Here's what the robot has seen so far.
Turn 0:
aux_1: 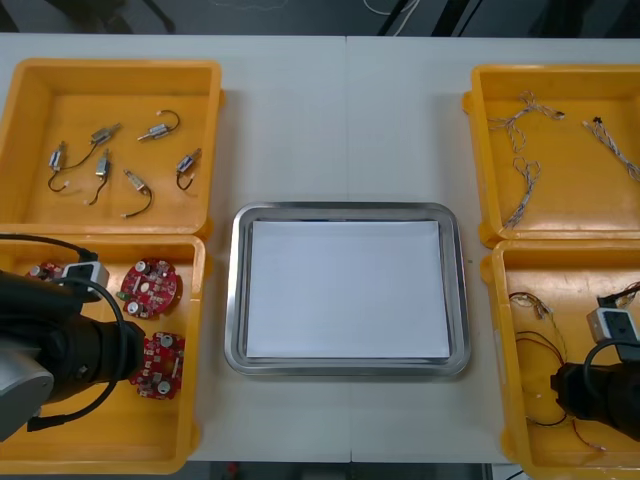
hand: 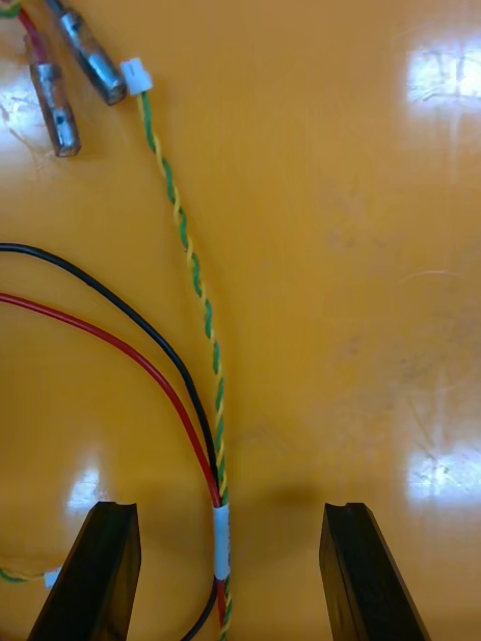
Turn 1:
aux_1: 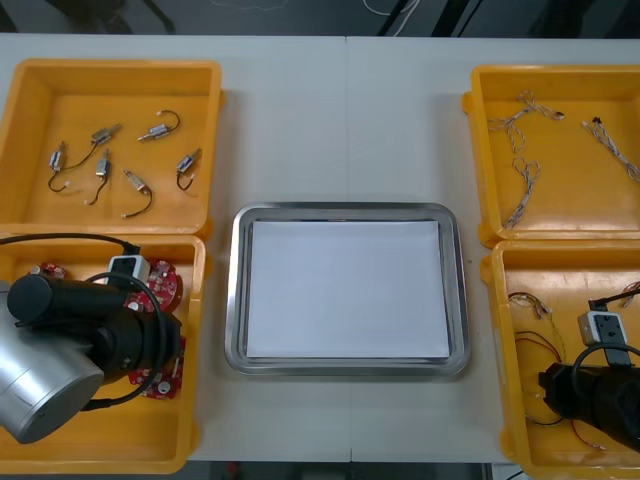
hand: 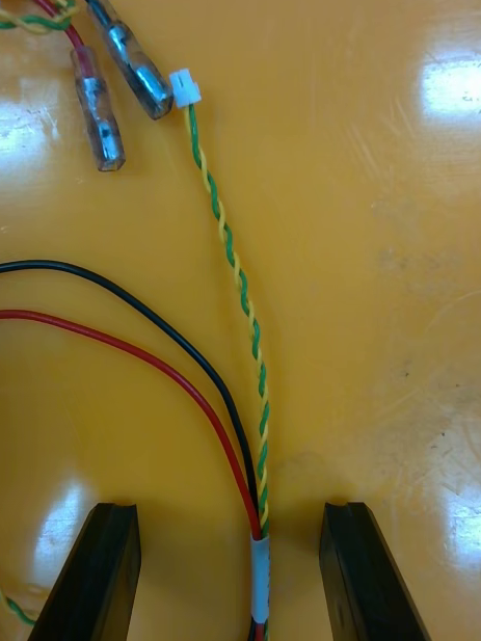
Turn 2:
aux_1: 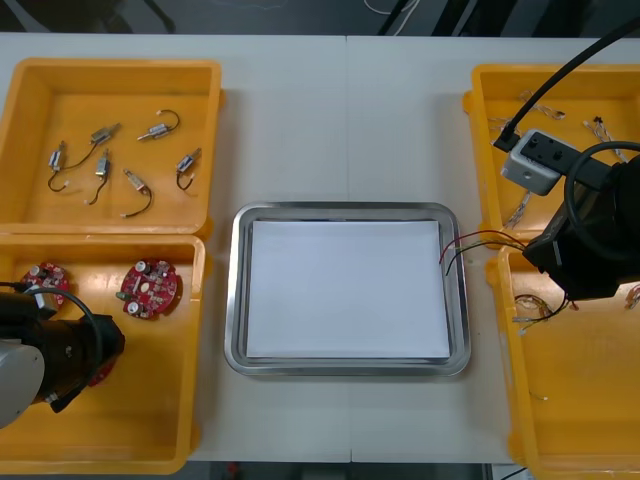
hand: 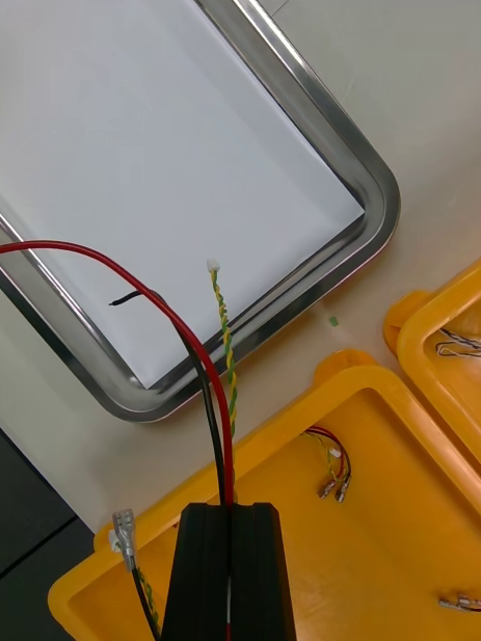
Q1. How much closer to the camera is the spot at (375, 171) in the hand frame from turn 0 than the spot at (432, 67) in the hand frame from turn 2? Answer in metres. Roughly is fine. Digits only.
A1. 0.18

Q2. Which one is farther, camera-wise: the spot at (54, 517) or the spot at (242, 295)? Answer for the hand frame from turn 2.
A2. spot at (54, 517)

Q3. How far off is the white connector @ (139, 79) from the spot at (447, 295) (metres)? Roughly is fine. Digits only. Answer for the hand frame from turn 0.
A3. 0.08

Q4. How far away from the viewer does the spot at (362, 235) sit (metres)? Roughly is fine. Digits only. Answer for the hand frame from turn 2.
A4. 0.27

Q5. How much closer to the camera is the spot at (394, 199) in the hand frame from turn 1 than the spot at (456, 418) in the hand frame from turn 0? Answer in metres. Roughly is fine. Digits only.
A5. 0.02

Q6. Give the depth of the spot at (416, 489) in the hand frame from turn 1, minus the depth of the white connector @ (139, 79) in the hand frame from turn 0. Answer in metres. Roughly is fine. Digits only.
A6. 0.02

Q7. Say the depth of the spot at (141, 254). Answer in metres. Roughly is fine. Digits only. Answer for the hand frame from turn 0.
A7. 0.09

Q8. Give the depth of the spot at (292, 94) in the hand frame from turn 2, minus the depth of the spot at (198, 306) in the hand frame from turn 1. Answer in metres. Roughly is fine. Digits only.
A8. 0.17

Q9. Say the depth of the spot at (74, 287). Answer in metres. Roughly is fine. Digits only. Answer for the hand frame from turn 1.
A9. 0.09

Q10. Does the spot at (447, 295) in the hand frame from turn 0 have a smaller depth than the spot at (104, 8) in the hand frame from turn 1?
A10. no

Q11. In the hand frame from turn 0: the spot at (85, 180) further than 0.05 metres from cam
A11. yes

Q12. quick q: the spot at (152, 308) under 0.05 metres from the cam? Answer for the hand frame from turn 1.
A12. no

